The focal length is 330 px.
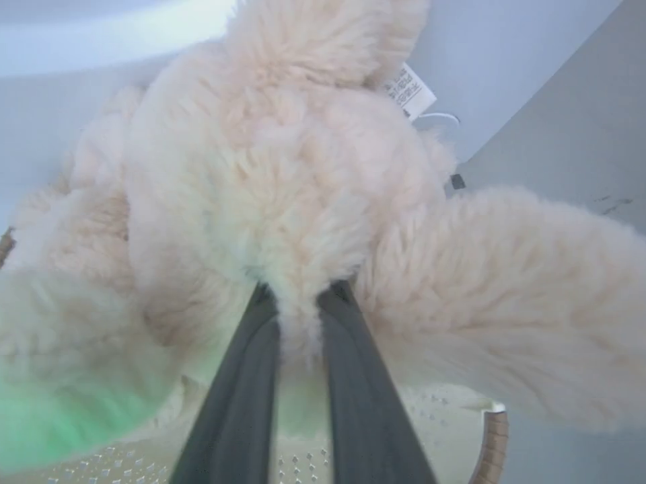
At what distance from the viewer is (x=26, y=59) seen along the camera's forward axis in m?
0.143

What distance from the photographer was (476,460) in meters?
0.188

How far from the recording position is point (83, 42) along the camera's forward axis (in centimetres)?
14.8

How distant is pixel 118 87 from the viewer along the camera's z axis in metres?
0.166

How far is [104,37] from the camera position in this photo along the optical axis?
14.9 cm

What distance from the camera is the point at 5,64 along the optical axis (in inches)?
5.54

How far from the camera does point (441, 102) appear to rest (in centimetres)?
24.2

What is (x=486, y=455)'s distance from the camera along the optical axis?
0.186 m
